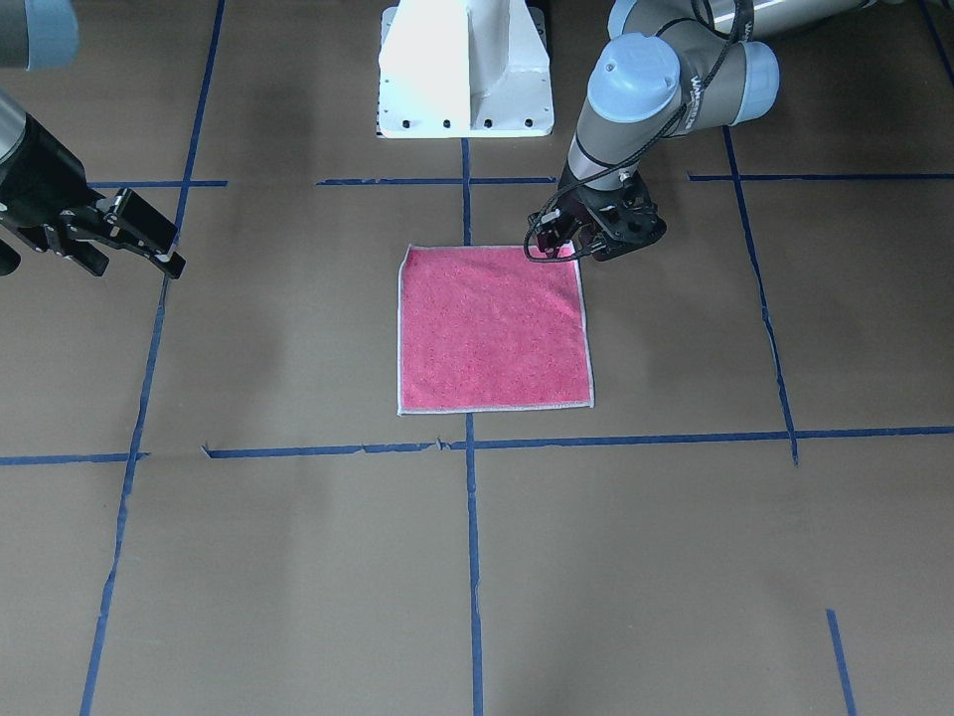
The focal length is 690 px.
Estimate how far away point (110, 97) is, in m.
1.025
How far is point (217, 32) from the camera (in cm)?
108.7
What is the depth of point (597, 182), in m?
0.725
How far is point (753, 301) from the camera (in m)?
0.934
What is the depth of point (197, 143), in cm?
100.6
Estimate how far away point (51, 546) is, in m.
0.766
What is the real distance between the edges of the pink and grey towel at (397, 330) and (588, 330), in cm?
24.9
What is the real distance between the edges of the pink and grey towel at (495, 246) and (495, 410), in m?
0.237
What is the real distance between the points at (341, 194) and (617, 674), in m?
0.717
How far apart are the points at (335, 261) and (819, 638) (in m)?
0.750
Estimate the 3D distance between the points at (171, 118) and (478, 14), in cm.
48.4
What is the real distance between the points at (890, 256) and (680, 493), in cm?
48.1
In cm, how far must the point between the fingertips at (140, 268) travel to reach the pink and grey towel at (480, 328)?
39.4
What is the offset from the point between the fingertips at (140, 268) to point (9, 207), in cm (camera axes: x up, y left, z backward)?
2.9, 2.6, 13.6
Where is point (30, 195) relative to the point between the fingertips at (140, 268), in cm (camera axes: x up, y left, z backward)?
3.8, 0.9, 13.7
